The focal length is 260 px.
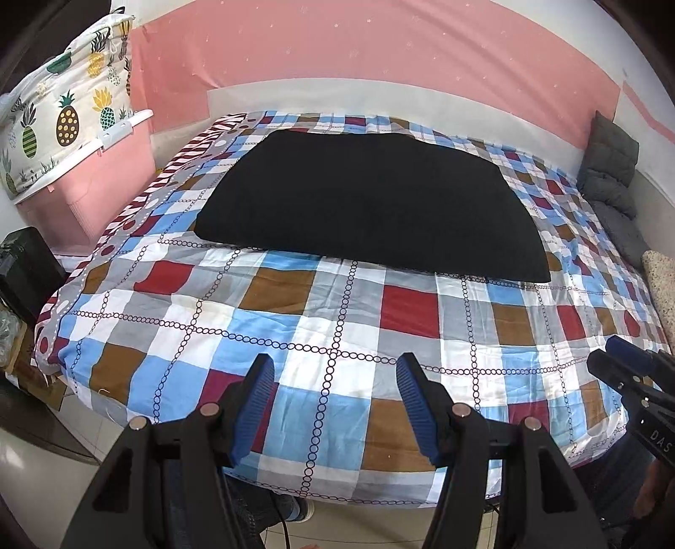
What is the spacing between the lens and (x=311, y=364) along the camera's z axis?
247 millimetres

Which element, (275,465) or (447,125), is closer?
(275,465)

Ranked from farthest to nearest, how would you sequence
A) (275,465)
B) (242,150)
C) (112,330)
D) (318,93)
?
(318,93), (242,150), (112,330), (275,465)

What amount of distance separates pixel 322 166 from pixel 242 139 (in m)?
0.411

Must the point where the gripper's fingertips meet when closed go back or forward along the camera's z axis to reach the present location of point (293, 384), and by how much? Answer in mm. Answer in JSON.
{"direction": "forward", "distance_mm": 102}

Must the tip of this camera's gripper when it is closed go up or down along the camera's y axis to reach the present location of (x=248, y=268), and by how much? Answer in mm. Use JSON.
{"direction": "up", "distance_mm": 63}

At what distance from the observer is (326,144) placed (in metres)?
0.414

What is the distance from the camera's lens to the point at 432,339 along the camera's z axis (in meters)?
0.276

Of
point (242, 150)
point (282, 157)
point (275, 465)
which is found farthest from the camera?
point (242, 150)

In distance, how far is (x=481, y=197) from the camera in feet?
1.160

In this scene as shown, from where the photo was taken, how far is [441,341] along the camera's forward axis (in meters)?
0.275

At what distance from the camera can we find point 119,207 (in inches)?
19.34

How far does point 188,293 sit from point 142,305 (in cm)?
7.1

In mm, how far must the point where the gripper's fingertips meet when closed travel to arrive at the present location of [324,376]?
120

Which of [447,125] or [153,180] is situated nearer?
[153,180]

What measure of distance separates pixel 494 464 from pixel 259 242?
1.254 ft

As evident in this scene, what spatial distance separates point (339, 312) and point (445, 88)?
0.891 m

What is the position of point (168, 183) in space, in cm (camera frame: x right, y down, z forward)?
(-38.3, -24.8, 47.7)

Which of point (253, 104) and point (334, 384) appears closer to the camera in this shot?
point (334, 384)

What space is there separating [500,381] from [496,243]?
193mm

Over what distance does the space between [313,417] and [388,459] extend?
3.15 inches

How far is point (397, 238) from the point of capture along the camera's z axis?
1.058 feet

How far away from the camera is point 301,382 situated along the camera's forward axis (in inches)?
9.20

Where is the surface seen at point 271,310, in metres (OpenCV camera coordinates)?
(-0.070, 0.022, 0.284)

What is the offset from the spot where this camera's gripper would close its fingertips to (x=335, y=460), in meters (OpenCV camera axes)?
(0.001, 0.114, 0.062)

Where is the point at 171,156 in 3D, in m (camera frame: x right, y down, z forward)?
(-0.762, -0.628, 0.920)

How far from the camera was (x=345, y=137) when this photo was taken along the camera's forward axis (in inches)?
16.90
